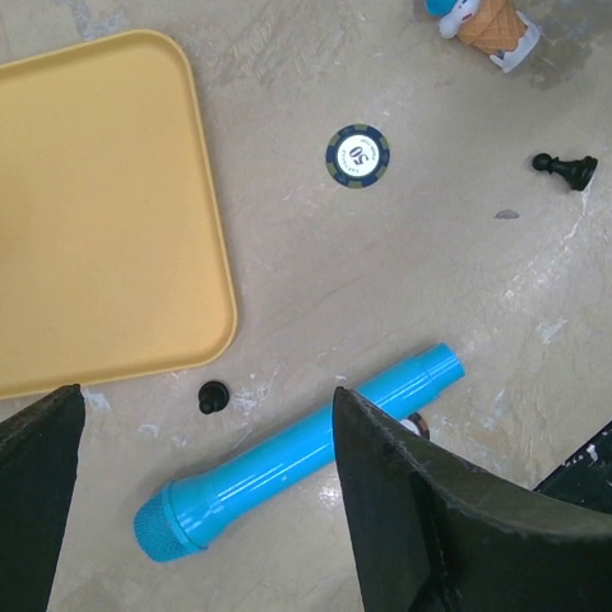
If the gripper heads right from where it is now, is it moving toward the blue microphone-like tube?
no

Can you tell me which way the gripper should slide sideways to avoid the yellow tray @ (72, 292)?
right

